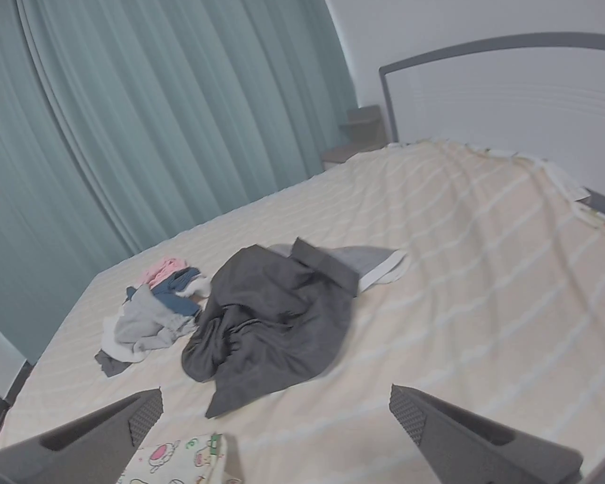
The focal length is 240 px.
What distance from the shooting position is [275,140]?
146.1 centimetres

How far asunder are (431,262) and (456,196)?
0.711 ft

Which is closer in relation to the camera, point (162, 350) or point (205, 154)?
point (162, 350)

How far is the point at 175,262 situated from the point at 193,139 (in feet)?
3.187

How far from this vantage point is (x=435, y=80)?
2.883ft

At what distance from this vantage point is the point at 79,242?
1.202 m

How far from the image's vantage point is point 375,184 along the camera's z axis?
0.853 metres

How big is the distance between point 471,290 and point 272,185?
1.337 metres

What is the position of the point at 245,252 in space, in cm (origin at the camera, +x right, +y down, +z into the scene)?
(-10.0, 1.7, 42.9)

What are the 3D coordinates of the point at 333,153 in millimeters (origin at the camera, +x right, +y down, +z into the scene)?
(213, -595, 1621)

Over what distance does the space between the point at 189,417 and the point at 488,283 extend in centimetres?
55.7

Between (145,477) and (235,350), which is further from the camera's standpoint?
(235,350)

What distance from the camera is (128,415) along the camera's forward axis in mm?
54

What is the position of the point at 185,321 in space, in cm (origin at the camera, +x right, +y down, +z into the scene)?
(-27.1, 18.4, 50.7)

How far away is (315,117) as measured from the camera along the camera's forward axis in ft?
5.046

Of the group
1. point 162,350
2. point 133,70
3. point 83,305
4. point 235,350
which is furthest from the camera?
point 133,70

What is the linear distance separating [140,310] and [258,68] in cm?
142.9

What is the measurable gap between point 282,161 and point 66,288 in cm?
179.6

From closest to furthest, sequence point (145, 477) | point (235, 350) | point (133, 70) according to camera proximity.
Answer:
point (145, 477)
point (235, 350)
point (133, 70)

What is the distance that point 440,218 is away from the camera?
567mm

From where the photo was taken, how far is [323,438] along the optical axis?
254 millimetres

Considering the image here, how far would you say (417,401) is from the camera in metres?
0.076

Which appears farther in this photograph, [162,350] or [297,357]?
[162,350]
